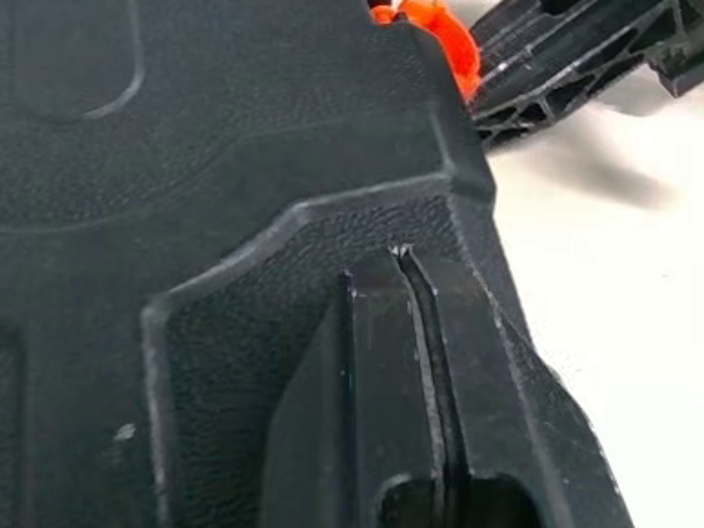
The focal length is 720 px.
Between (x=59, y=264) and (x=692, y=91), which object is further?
(x=692, y=91)

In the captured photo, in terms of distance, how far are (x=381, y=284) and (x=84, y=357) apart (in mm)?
39

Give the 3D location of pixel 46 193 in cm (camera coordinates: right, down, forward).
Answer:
(-4.5, -1.0, 10.5)

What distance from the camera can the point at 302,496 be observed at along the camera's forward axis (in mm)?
60

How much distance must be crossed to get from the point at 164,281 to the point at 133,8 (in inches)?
2.24

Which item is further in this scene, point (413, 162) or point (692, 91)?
point (692, 91)

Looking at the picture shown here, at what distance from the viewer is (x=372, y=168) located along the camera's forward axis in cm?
11.0

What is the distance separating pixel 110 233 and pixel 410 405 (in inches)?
2.24

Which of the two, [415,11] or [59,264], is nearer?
[59,264]

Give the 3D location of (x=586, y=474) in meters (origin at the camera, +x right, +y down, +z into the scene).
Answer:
(0.020, 0.018, 0.062)

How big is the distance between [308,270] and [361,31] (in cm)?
4.8

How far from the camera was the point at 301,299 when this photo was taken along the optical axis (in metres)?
0.098

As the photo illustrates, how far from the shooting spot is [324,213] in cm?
10.5

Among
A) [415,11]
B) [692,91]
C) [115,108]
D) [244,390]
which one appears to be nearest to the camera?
[244,390]

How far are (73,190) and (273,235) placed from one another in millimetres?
31

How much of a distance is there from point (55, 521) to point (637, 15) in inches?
5.97

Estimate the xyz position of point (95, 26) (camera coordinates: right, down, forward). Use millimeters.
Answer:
(-44, -41, 122)

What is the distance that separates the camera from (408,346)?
0.071 meters

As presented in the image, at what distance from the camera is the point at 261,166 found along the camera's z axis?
0.357 feet

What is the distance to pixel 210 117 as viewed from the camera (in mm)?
113

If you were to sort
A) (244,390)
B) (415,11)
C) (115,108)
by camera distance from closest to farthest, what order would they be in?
(244,390) → (115,108) → (415,11)

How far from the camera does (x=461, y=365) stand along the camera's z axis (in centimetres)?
6.8

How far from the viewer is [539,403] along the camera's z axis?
2.63 inches
